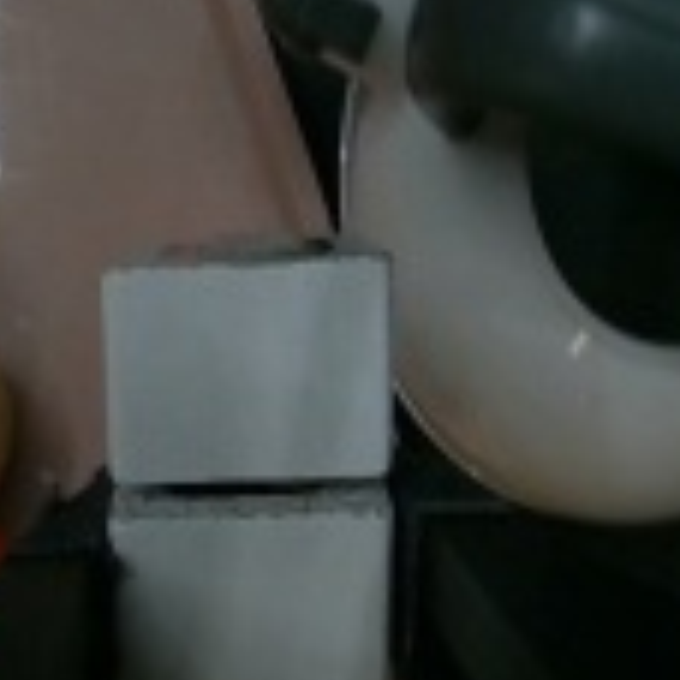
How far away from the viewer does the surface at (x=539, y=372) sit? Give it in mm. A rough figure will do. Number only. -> 190
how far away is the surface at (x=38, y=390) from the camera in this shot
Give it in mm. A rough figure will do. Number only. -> 245
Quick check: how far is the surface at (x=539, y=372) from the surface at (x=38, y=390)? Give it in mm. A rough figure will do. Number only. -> 132
